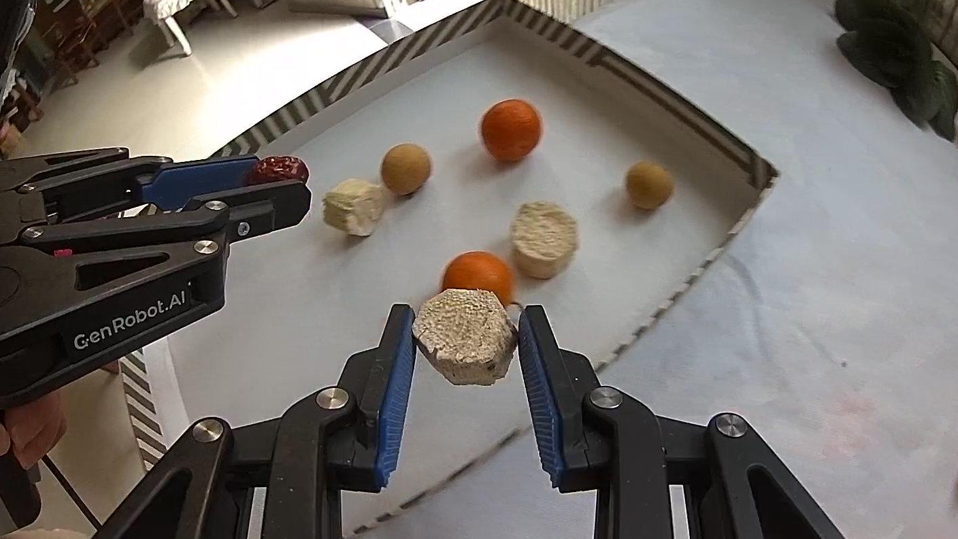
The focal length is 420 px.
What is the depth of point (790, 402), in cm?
13.4
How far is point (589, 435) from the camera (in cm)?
7.0
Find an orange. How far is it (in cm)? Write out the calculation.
Position in the image: (510, 130)
Edge pixels: (488, 151), (533, 107)
Apparent span = √((533 − 488)² + (151 − 107)²) = 63 px
Real span ≈ 3.3 cm
Distance = focal length × real span ÷ apparent span = 420 × 3.3 ÷ 63 = 22.0 cm
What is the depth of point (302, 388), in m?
0.178
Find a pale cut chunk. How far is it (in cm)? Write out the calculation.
Position in the image: (541, 231)
Edge pixels: (543, 201), (543, 278)
Apparent span = 278 − 201 = 77 px
Real span ≈ 3.5 cm
Distance = focal length × real span ÷ apparent span = 420 × 3.5 ÷ 77 = 19.1 cm
